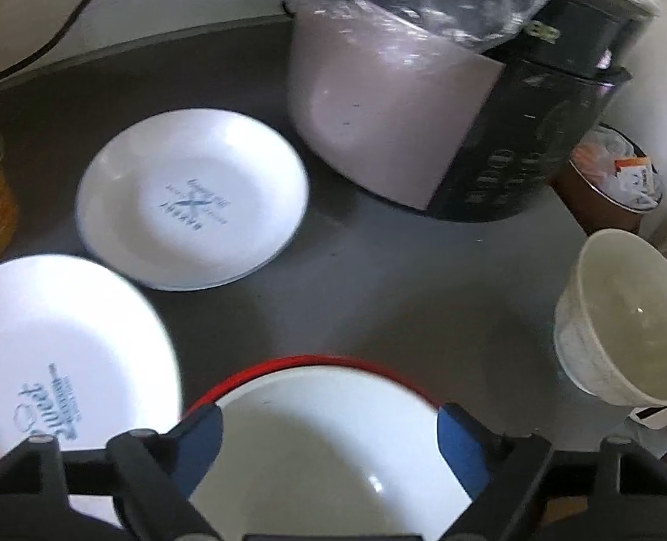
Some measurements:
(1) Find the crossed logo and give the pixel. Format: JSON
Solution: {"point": [194, 197]}
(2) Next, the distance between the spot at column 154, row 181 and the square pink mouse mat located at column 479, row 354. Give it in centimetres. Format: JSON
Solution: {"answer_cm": null}
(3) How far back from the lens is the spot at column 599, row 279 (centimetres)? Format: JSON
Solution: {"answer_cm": 36.5}
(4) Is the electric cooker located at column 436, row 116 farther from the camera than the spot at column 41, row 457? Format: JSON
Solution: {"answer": true}
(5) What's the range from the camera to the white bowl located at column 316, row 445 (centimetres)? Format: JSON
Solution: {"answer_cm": 24.2}
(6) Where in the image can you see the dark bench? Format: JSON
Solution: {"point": [399, 316]}
